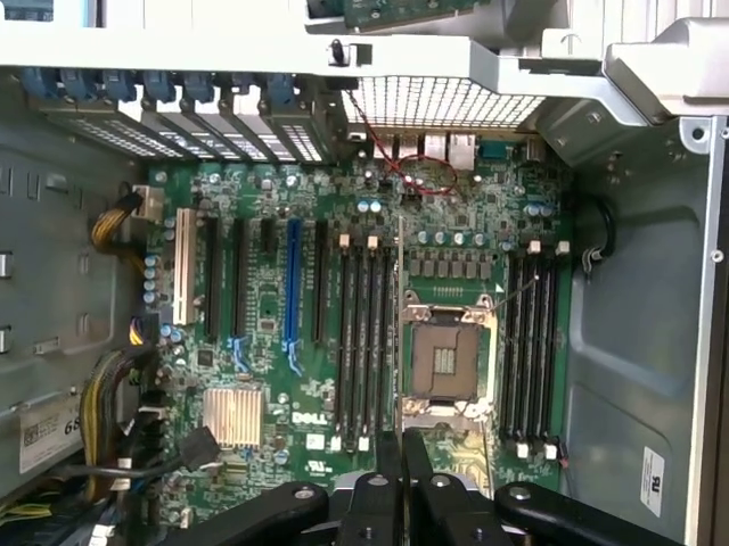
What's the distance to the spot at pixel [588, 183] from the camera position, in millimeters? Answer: 309 millimeters
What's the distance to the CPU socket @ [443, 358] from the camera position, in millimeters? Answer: 337 millimeters
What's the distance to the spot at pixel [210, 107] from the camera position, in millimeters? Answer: 231 millimeters
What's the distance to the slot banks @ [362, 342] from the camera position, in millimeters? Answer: 339 millimeters
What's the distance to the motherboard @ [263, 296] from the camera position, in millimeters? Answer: 343 millimeters
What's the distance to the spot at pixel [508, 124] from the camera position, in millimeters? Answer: 287 millimeters
